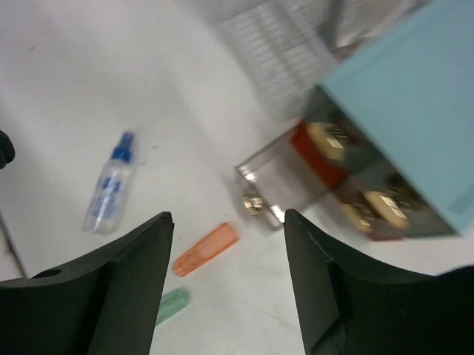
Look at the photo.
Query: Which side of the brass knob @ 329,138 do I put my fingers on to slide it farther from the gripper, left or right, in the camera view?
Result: Left.
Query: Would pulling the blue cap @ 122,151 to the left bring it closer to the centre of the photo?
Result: No.
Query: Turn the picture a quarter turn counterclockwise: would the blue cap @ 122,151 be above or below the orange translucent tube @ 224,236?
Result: Below.
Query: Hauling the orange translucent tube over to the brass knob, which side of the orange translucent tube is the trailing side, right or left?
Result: Left.
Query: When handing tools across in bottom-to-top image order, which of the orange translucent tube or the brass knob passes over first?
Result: The orange translucent tube.
